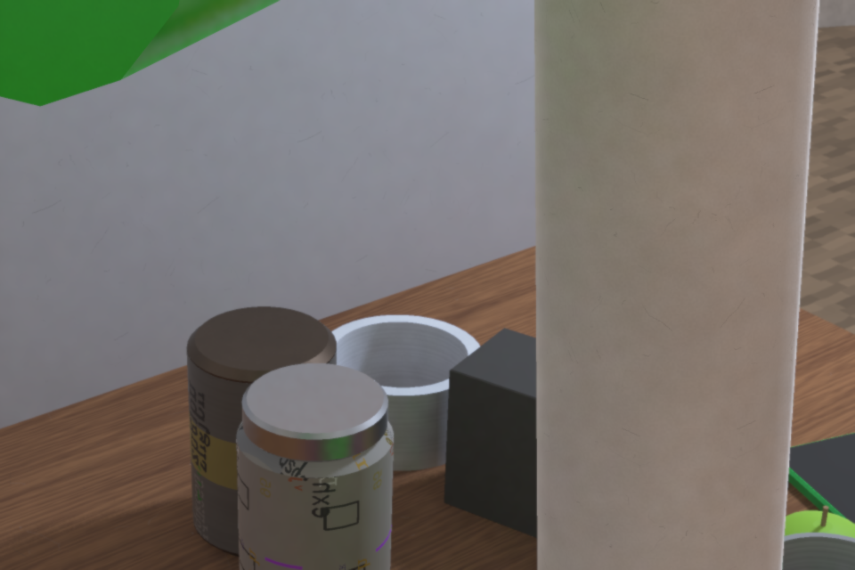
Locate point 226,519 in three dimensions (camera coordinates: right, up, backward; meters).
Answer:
(-0.100, -0.117, -0.866)

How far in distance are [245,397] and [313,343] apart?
0.079m

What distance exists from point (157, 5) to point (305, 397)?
17.61 inches

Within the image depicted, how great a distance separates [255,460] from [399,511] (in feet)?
0.549

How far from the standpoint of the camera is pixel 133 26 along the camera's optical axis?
35.3cm

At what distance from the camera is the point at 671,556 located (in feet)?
1.766

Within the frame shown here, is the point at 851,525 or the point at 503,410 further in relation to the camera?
the point at 503,410

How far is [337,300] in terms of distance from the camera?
111.4cm

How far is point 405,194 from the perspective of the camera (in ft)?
3.665

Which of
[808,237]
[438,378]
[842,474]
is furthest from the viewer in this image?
[808,237]

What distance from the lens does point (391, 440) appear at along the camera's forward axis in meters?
0.788

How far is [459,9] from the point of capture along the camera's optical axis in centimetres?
108.7

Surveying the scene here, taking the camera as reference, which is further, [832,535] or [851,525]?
[851,525]

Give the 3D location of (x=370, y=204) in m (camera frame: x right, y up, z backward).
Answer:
(-0.036, 0.051, -1.101)

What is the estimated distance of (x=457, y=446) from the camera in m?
0.907

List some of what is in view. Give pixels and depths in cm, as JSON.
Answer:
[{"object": "jar", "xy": [314, 471], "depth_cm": 76.1}]

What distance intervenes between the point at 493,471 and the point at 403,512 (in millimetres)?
56

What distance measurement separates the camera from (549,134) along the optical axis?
505 millimetres
